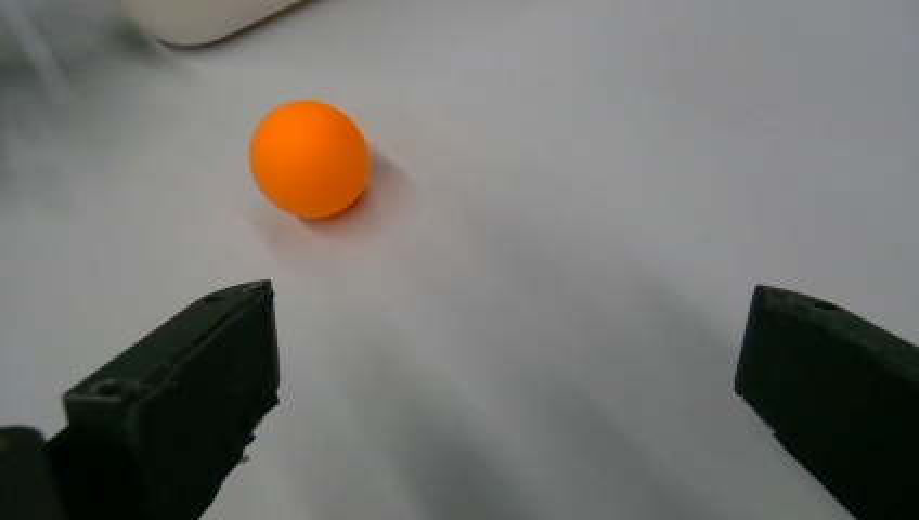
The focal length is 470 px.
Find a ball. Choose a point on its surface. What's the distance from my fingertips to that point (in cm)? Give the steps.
Where the fingertips would meet: pixel (496, 287), depth ≈ 11.2 cm
Ball: pixel (308, 159), depth ≈ 14.9 cm
Forward = object depth - fingertip depth = 14.9 - 11.2 = 3.7 cm
Right of the fingertips ≈ -5.6 cm
Down from the fingertips ≈ -3.8 cm
Straight-line distance = sqrt(forward^2 + right^2 + down^2) = sqrt(3.7^2 + (-5.6)^2 + (-3.8)^2) = 7.7 cm
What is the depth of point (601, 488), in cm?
11.8
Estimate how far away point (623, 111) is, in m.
0.194
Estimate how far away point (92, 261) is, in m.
0.176
